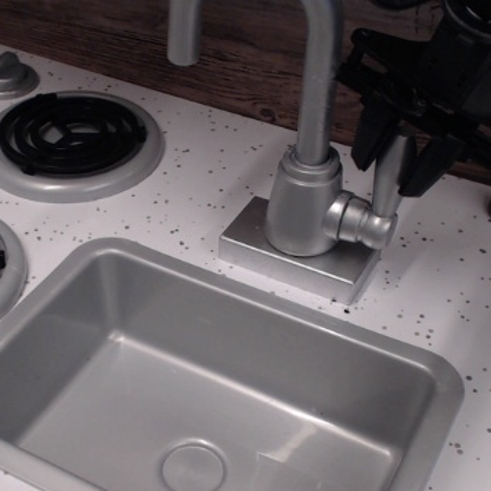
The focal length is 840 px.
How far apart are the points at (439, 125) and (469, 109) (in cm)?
2.2
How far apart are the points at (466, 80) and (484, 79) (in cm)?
3.4
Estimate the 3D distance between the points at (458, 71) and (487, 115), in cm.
2.9
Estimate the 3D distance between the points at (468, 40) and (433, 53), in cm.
1.8
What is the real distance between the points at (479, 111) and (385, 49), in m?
0.056
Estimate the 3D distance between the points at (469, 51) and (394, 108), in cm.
5.6
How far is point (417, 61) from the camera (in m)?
0.423
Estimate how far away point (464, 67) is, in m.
0.394
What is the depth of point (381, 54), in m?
0.420
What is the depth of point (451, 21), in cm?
37.6
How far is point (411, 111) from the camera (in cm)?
43.4
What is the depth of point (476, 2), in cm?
37.2
